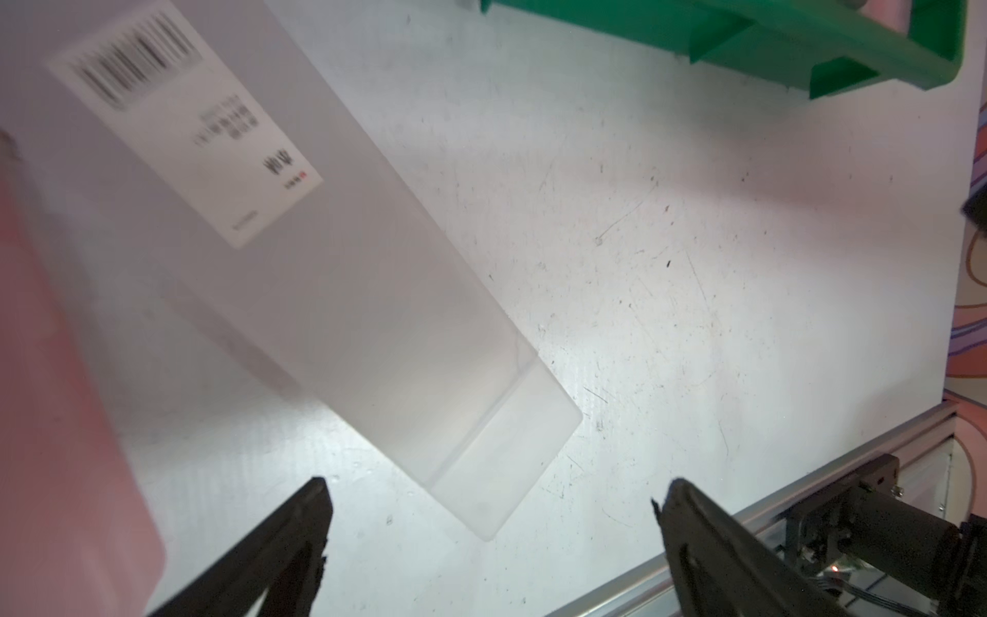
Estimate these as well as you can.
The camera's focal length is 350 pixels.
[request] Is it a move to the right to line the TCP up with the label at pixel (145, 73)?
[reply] no
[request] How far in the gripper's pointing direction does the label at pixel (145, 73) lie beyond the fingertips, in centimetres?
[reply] 6.5
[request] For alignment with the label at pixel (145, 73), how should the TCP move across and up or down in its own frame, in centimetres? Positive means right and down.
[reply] [-11.0, -9.9]
